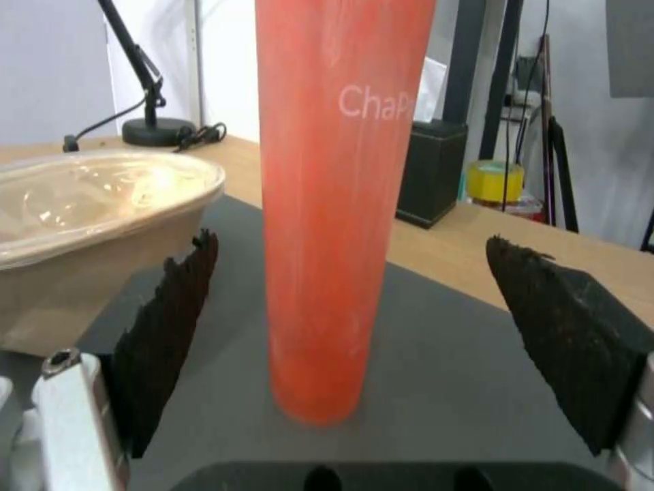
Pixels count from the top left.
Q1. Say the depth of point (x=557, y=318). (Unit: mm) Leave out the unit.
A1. 92

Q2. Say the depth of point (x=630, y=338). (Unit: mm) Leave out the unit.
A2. 75

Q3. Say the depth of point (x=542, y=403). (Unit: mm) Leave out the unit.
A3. 232

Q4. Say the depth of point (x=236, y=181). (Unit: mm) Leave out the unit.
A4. 550

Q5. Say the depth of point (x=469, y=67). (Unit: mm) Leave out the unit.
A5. 628

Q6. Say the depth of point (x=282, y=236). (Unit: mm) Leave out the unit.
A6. 147

